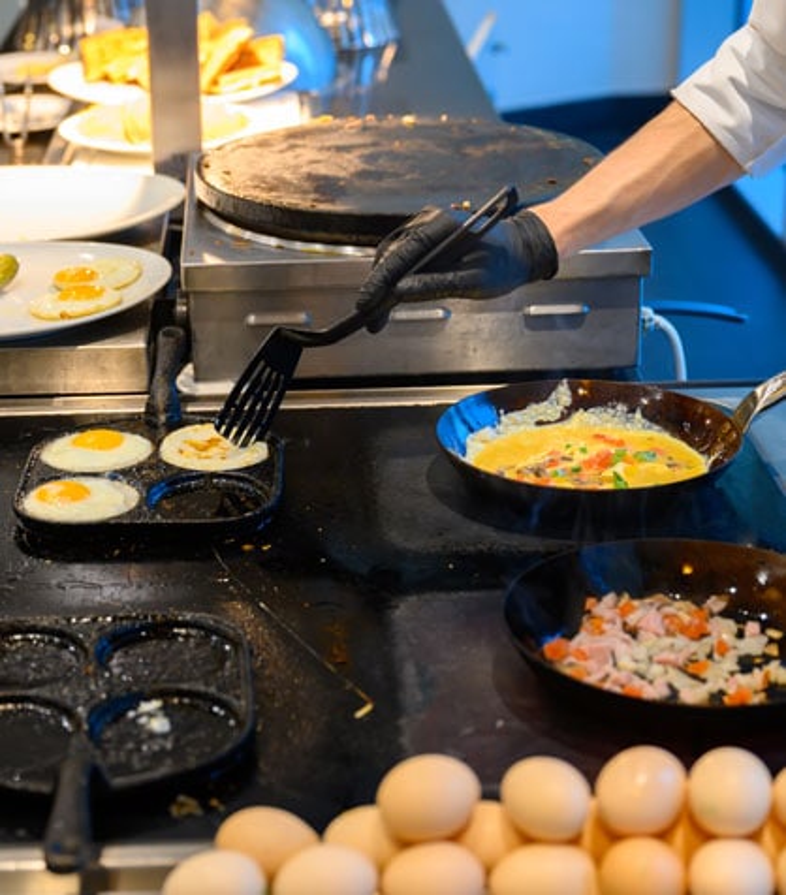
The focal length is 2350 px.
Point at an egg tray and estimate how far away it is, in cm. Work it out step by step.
Location: (168, 493)
Opposite edges: (14, 497), (281, 493)
Apparent span = sqrt((281 - 14)**2 + (497 - 493)**2) = 267 px
Actual span ~ 22.3 cm
Distance from the camera = focal length * actual span / apparent span = 2350 * 22.3 / 267 = 196.3 cm
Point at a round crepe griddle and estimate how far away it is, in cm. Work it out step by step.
Location: (378, 173)
Opposite edges: (198, 188), (597, 155)
Apparent span = sqrt((597 - 198)**2 + (188 - 155)**2) = 400 px
Actual span ~ 39.3 cm
Distance from the camera = focal length * actual span / apparent span = 2350 * 39.3 / 400 = 230.9 cm
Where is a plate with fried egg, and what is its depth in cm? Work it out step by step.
Location: (140, 134)
Opposite edges: (59, 130), (271, 123)
Apparent span = sqrt((271 - 59)**2 + (130 - 123)**2) = 212 px
Actual span ~ 25.9 cm
Distance from the camera = focal length * actual span / apparent span = 2350 * 25.9 / 212 = 287.1 cm
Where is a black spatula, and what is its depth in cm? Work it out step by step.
Location: (292, 341)
Opposite edges: (217, 427), (514, 190)
Apparent span = sqrt((514 - 217)**2 + (427 - 190)**2) = 380 px
Actual span ~ 32.2 cm
Distance from the camera = focal length * actual span / apparent span = 2350 * 32.2 / 380 = 199.1 cm
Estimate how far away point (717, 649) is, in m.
1.733
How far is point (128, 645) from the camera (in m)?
1.745
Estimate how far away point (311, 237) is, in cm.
219.6
